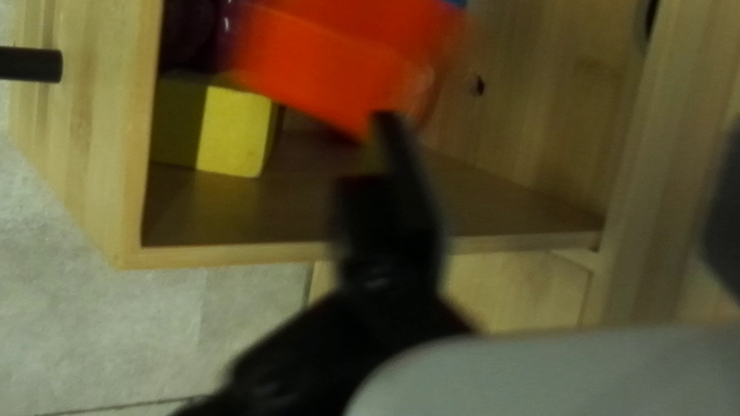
What distance separates the open drawer located at column 97, row 12 from the camera? Answer in a sentence. Answer: The camera sees the open drawer located at column 97, row 12 at a depth of 8.0 inches.
Looking at this photo, what's the depth of the yellow block located at column 216, row 126? Answer in a sentence. Answer: In camera coordinates, the yellow block located at column 216, row 126 has a depth of 10.8 inches.
Give the 3D distance separating the open drawer located at column 97, row 12 and the yellow block located at column 216, row 126. Answer in a sentence. Answer: The actual distance between the open drawer located at column 97, row 12 and the yellow block located at column 216, row 126 is close to 3.0 inches.
closer to camera: the spot at pixel column 425, row 124 or the spot at pixel column 76, row 76? Answer in a sentence. Answer: From the camera's viewpoint, the closer of the spot at pixel column 425, row 124 and the spot at pixel column 76, row 76 is the spot at pixel column 76, row 76.
Please tell me the depth of the spot at pixel column 507, row 116 as seen from the camera. Answer in a sentence. Answer: The distance between the lens and the spot at pixel column 507, row 116 is 13.3 inches.
